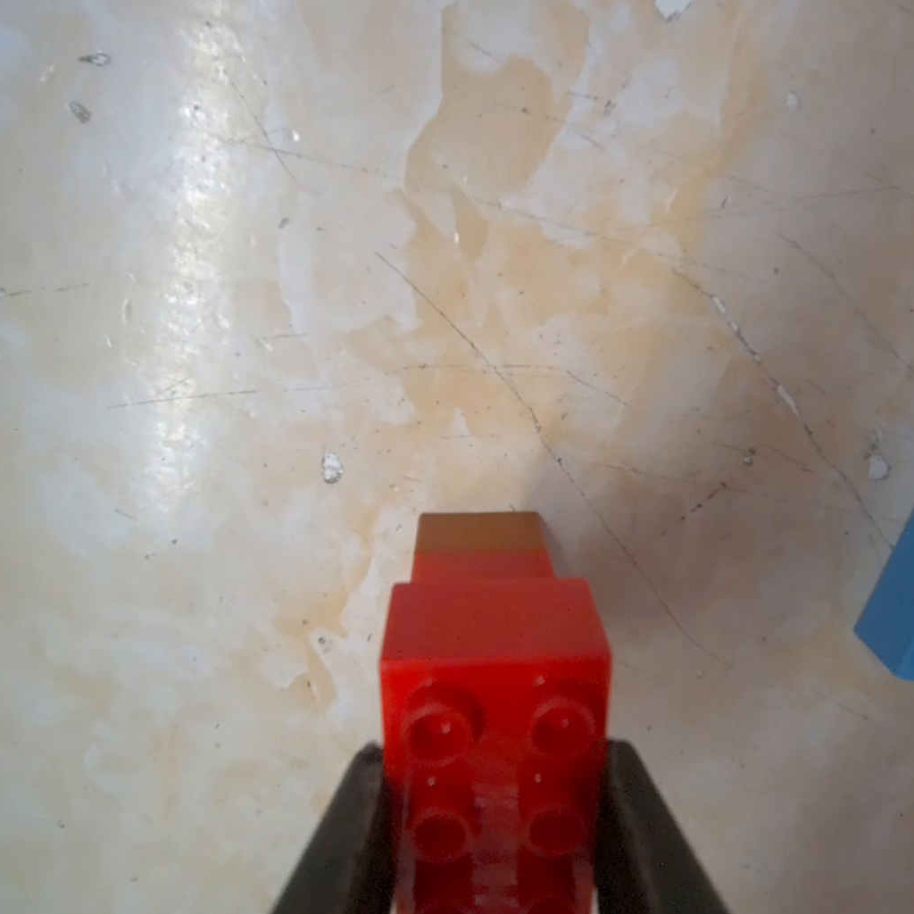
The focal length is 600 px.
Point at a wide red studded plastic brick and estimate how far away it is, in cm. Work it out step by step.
Pixel: (478, 896)
Edge pixels: (385, 756), (604, 756)
Size in the image = 604 − 385 = 219 px
Physical size ≈ 2.9 cm
Distance = focal length × physical size ÷ size in the image = 600 × 2.9 ÷ 219 = 7.9 cm
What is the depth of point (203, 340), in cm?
14.1
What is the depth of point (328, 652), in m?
0.171
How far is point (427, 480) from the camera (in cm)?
15.5
